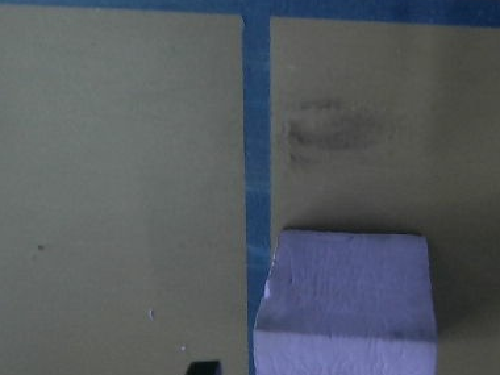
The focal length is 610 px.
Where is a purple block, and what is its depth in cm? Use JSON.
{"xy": [346, 317], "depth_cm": 19.8}
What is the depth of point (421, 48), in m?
0.21
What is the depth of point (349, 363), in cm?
19.3
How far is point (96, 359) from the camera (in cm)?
28.3
